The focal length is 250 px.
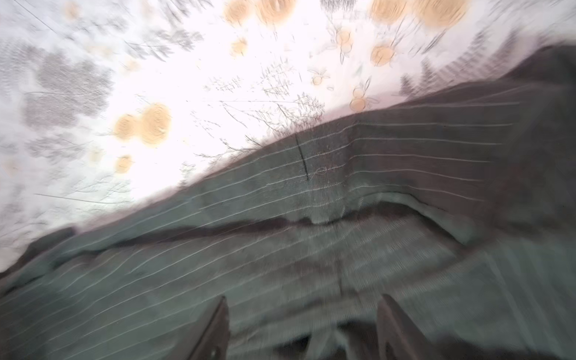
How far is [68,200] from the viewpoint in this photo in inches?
12.13

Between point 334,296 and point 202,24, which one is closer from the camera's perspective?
point 334,296

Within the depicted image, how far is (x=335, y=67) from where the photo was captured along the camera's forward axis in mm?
216

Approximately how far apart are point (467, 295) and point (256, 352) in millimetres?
149

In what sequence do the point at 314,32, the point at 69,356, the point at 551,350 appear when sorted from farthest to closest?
the point at 69,356 → the point at 314,32 → the point at 551,350

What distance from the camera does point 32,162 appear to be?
33.4 cm

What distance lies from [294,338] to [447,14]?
26.5 centimetres

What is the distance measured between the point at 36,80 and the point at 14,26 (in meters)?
0.102

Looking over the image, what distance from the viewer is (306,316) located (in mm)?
182

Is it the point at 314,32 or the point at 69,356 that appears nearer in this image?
the point at 314,32

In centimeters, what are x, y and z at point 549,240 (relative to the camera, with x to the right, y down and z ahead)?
(14.9, 3.2, 13.3)

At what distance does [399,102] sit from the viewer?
197mm

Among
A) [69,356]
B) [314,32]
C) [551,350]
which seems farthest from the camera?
[69,356]

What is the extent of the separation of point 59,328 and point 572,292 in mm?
408

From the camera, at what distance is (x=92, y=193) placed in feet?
0.974

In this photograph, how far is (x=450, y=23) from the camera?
188 millimetres

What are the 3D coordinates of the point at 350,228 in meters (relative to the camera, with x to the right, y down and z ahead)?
(0.048, 0.034, 0.184)

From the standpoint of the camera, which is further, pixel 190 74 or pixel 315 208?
pixel 190 74

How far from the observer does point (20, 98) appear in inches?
13.85

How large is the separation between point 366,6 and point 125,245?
30.7 cm

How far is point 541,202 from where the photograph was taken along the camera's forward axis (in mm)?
140

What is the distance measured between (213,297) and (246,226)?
0.059 metres

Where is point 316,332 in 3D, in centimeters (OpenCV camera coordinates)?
(2.1, 10.1, 17.9)
